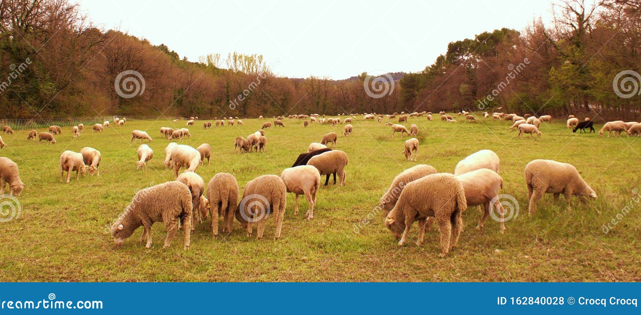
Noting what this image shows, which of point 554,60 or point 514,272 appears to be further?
point 554,60

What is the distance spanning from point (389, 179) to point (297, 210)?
4.51 metres

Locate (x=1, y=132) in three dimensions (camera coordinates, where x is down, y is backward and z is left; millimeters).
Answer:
(-2239, -31029, 28454)

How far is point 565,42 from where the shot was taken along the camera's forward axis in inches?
1453

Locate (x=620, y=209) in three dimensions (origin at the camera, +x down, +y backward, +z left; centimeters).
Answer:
(108, -739, -625)

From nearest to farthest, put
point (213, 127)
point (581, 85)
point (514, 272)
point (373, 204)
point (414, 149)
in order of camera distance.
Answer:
1. point (514, 272)
2. point (373, 204)
3. point (414, 149)
4. point (581, 85)
5. point (213, 127)

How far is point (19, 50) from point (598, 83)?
55548 millimetres

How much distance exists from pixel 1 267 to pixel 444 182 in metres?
7.71

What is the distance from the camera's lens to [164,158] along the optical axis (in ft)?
59.8

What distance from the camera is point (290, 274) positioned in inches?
220

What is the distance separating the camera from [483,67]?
6041 cm

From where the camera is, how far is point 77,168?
1334 cm

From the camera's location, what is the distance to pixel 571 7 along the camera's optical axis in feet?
119

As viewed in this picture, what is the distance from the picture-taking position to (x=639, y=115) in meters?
29.1

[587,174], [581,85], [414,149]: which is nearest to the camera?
[587,174]

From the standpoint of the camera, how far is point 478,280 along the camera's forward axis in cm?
534

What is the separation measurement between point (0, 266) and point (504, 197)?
10021 millimetres

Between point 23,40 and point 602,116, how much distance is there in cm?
5808

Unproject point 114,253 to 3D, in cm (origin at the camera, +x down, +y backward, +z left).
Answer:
(178, -644, 379)

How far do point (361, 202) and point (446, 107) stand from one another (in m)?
70.3

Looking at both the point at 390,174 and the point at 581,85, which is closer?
the point at 390,174

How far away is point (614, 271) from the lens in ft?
17.6

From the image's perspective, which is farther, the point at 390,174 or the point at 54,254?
the point at 390,174
